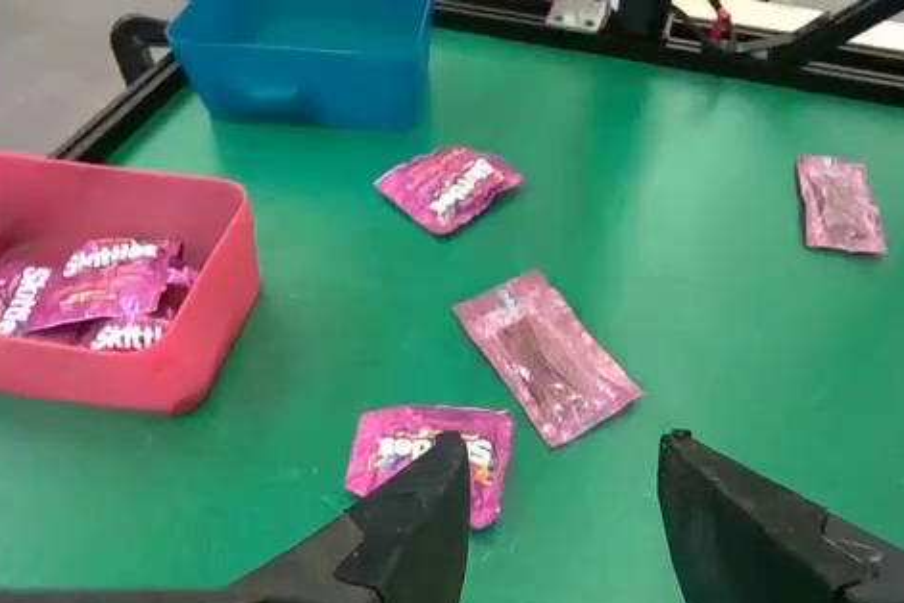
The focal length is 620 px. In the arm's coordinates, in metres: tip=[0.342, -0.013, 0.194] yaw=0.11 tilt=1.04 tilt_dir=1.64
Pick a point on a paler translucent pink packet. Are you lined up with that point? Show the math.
Paler translucent pink packet: at (546, 356)
Where the gripper would land if lowered straight down: below the picture
Error right in the picture ≈ 0.024 m
Error up in the picture ≈ 0.173 m
Picture right, in the arm's axes = (cos(yaw), sin(yaw)) = (cos(0.11), sin(0.11)) = (0.994, 0.110)
Picture up, in the arm's axes = (-sin(yaw), cos(yaw)) = (-0.110, 0.994)
Move = error right · picture right + error up · picture up = 0.024 · (0.994, 0.110) + 0.173 · (-0.110, 0.994) = (0.005, 0.175) m
Target = tip + move = (0.342, -0.013) + (0.005, 0.175) = (0.347, 0.162) m
Distance to move = √(0.005² + 0.175²) = 0.175 m
Lined up (within 0.02 m)? 0.175 ≥ 0.02, so no
